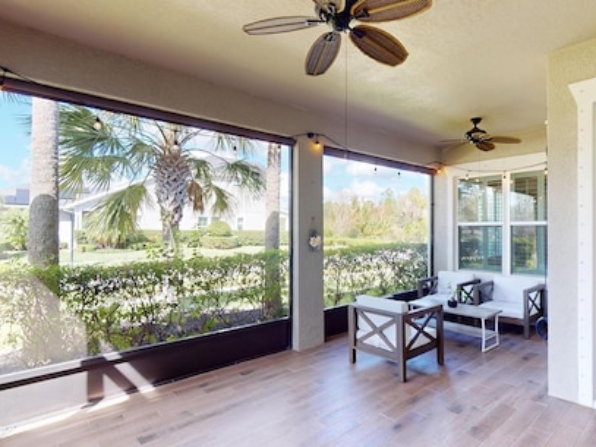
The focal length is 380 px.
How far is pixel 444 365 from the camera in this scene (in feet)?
12.4

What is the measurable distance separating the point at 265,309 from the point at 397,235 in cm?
277

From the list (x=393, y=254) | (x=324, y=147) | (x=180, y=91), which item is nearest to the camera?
(x=180, y=91)

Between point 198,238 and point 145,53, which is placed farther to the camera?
point 198,238

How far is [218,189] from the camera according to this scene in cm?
423

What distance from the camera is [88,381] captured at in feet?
11.1

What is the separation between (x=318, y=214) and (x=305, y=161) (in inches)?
27.0

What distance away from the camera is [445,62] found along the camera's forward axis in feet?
10.8

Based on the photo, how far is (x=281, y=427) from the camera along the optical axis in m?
2.78

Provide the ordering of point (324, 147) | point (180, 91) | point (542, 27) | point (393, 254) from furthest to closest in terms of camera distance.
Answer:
point (393, 254) > point (324, 147) > point (180, 91) > point (542, 27)

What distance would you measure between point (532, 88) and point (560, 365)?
2793 millimetres

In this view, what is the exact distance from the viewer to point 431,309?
3723mm

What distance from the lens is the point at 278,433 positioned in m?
2.70

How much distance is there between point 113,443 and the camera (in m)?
2.73

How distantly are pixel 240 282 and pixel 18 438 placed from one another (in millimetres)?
2164

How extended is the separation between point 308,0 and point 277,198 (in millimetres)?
2469

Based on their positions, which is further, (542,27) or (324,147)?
(324,147)

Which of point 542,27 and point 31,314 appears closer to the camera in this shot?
point 542,27

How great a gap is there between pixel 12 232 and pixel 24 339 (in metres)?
0.84

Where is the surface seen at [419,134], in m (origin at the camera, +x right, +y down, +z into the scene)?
(1.93, -1.40, 5.74)

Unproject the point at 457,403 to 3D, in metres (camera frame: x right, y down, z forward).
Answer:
(1.32, 1.48, 2.94)

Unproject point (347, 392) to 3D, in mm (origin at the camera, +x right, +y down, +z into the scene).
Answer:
(460, 1499, 3295)

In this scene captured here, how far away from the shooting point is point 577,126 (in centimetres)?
278
